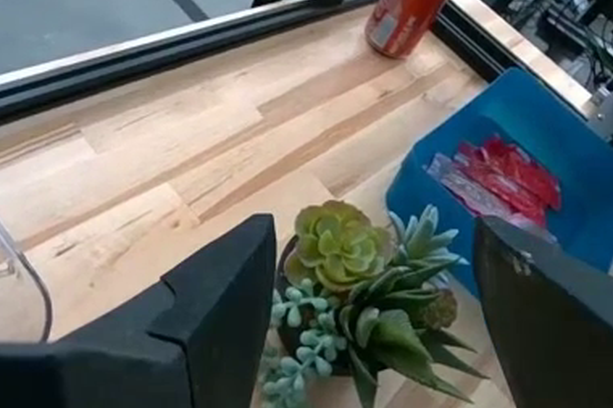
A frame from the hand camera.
Along the gripper's pointing direction, how far is the fingertip plane from the succulent located at (368, 284) (centimeters)? Reply in plain English.
The succulent located at (368, 284) is 16.2 cm ahead.
For the succulent located at (368, 284), give the up-or-down offset from the gripper's boresight in the wrist image. I need it in centimeters. Reply in plain English.
Nudge it 12.1 cm down.
